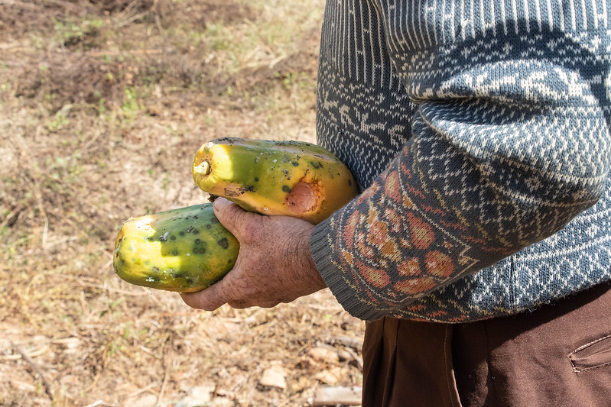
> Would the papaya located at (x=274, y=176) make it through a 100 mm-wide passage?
yes
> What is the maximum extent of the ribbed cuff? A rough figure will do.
108 mm
